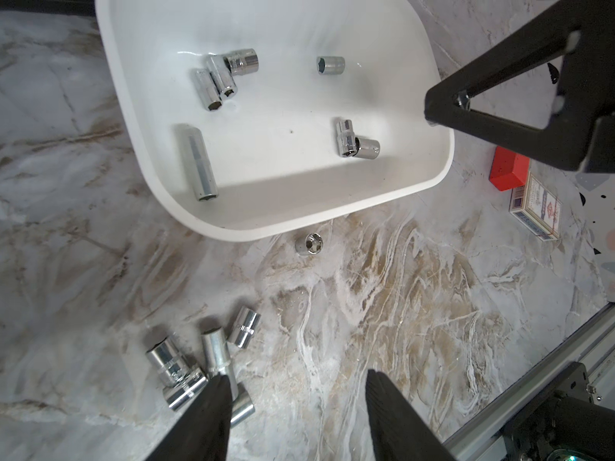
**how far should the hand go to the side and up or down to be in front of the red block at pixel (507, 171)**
right: 26.4 cm; up: 1.1 cm

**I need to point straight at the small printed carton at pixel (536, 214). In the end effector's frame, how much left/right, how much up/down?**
right: 31.9 cm; down: 4.1 cm

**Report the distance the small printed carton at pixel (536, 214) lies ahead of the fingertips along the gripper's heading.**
approximately 26.4 cm

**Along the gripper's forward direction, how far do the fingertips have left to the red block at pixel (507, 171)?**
approximately 26.8 cm

